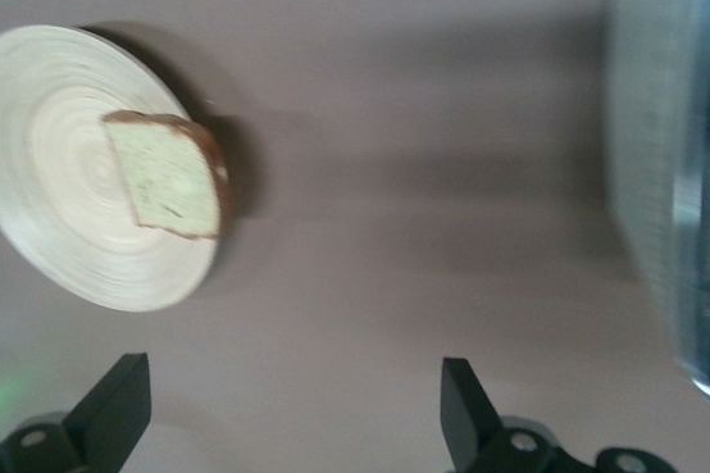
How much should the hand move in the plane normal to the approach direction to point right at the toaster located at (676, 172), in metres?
Shift 0.147 m right and 0.062 m up.
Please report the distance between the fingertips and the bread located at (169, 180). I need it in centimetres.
roughly 31.0 cm
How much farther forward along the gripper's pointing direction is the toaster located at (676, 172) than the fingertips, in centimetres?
About 3.7 cm along the axis.
